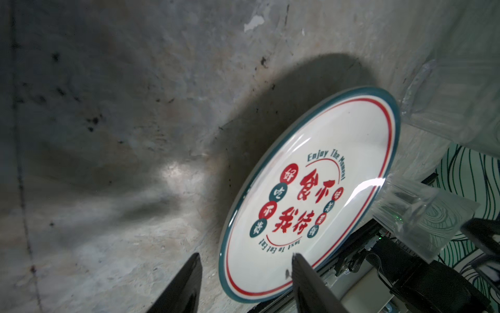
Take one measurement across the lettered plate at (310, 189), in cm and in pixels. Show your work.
Physical span ≈ 17.5 cm
Edges: (228, 295), (386, 91)
Span in the image = √((386 - 228)² + (295 - 91)²) = 258 px
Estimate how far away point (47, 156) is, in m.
0.066
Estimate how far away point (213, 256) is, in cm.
14.3
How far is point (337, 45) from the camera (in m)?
0.113
